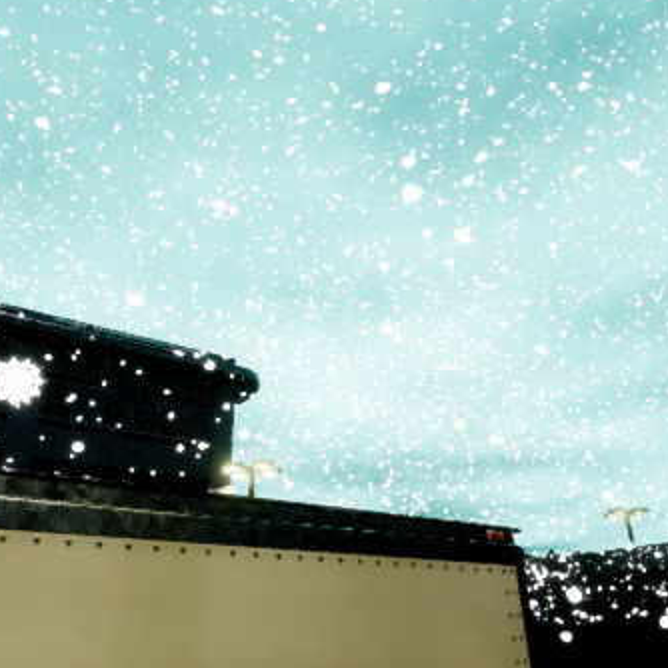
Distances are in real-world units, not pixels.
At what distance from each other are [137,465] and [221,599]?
23.1 meters

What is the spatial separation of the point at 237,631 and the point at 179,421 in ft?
80.3

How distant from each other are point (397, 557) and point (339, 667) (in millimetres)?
642

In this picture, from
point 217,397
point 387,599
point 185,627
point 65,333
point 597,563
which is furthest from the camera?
point 597,563

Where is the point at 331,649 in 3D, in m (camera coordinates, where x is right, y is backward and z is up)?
(-0.03, -2.91, -1.47)

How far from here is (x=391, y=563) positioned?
3.31 meters

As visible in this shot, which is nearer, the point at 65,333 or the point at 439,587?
the point at 439,587

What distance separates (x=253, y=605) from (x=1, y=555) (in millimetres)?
1078

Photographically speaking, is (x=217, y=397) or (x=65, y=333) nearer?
(x=65, y=333)

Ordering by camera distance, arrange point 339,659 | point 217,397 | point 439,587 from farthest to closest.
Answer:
point 217,397
point 439,587
point 339,659

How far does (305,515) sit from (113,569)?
100 centimetres

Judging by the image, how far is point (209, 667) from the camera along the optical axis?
254 cm

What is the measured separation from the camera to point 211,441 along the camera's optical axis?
26559mm

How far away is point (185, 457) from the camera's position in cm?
2565

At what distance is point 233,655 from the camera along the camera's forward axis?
262 centimetres

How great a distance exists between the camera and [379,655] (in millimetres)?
3055

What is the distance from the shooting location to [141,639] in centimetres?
243

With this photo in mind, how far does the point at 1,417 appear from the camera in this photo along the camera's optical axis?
21940 millimetres

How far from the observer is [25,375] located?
2153 millimetres

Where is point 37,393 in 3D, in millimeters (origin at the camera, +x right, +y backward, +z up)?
(-1037, -2148, -213)

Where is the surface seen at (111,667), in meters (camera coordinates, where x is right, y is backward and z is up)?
(-0.85, -2.32, -1.27)

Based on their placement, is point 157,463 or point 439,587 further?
point 157,463

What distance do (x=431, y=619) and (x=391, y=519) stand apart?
539 millimetres
